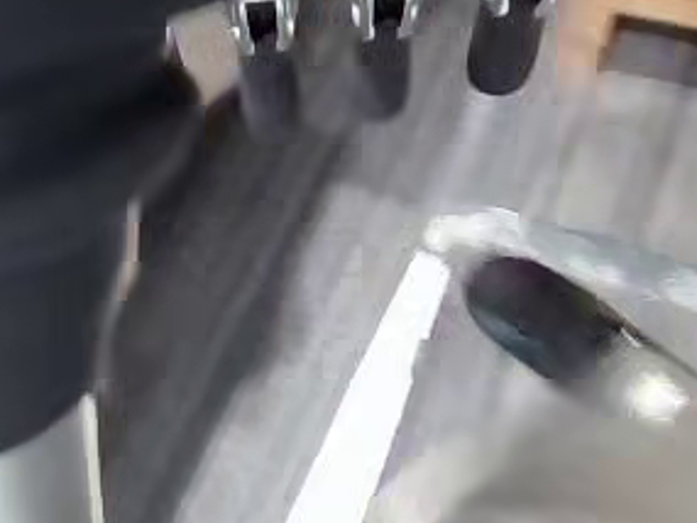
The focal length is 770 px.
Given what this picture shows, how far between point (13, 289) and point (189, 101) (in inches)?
1.19

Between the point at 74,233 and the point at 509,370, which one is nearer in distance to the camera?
the point at 74,233

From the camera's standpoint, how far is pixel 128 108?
7.8 cm

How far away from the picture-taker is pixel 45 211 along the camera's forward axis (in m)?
0.078

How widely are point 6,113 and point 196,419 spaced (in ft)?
2.155

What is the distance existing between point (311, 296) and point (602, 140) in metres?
0.330

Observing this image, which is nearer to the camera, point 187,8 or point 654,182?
point 187,8

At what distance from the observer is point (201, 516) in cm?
67.0

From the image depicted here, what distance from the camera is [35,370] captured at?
0.352 ft

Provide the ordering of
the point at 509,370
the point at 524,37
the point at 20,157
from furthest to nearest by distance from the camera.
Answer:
1. the point at 509,370
2. the point at 524,37
3. the point at 20,157

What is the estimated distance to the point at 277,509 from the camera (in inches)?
26.60

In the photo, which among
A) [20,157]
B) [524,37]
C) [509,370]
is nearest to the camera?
[20,157]

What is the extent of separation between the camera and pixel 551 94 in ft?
2.696

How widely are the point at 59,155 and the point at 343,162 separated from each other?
0.714 meters

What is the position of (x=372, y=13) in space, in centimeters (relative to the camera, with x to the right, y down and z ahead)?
(0.6, -6.0, 18.5)

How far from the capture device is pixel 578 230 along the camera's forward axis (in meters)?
0.768

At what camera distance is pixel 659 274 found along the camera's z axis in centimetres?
75.5

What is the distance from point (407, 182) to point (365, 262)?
97 millimetres

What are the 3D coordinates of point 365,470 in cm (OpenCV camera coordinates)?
(1.2, 17.7, 67.4)

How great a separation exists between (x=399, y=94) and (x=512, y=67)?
32 millimetres

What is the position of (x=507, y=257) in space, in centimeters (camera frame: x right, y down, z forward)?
(14.2, -0.4, 72.9)

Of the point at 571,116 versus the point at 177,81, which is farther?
the point at 571,116

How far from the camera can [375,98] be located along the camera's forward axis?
214 mm
